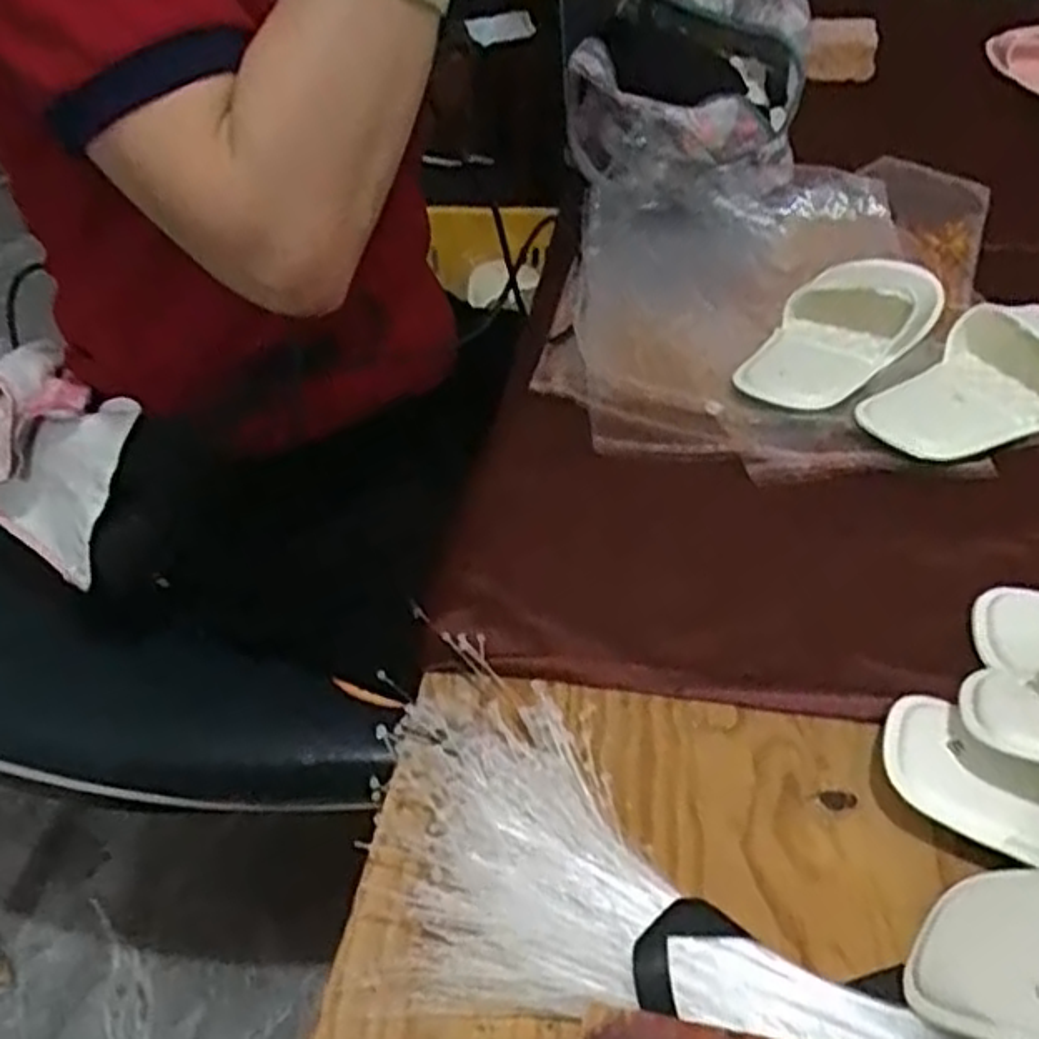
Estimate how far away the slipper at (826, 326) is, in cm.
75.1
